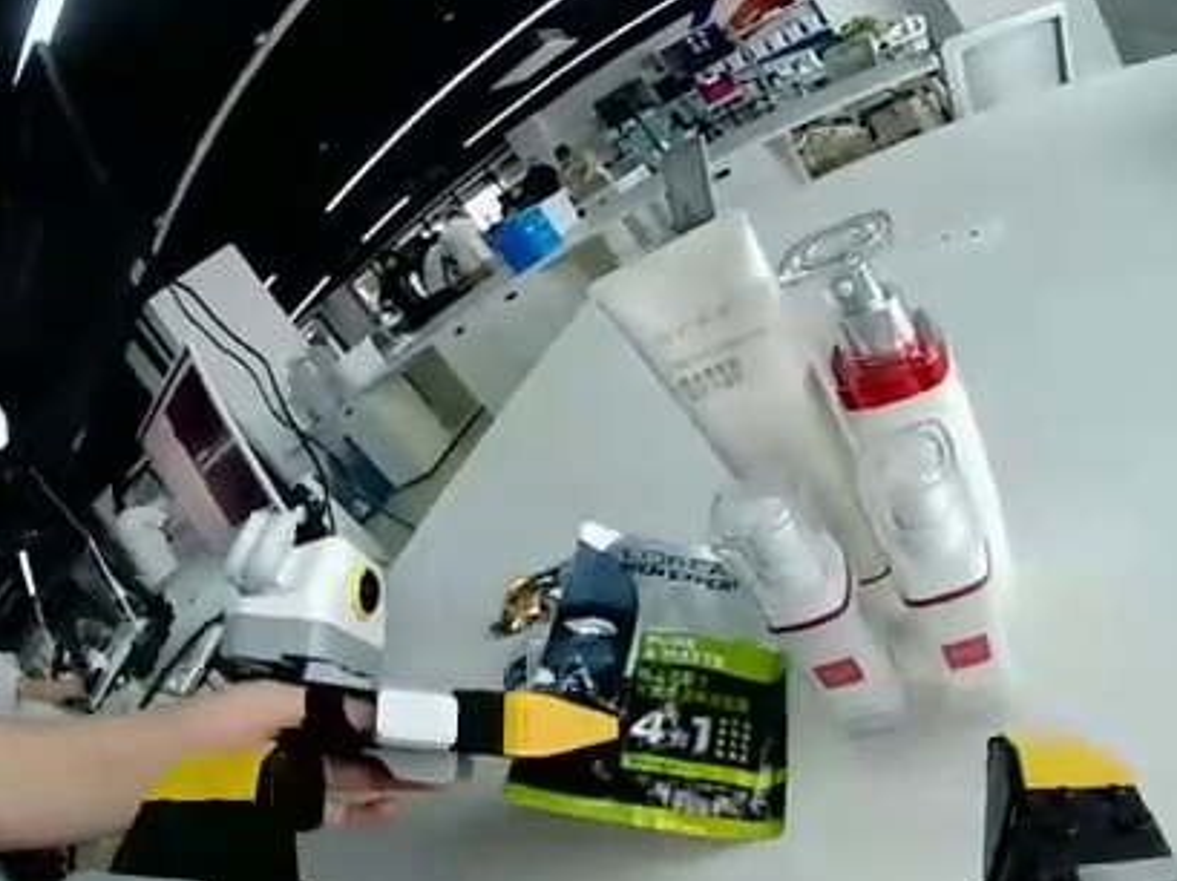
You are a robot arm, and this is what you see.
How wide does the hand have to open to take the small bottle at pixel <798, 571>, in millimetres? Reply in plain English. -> About 30 millimetres.
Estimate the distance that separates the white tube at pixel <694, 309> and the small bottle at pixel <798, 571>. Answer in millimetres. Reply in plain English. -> They're about 89 millimetres apart.
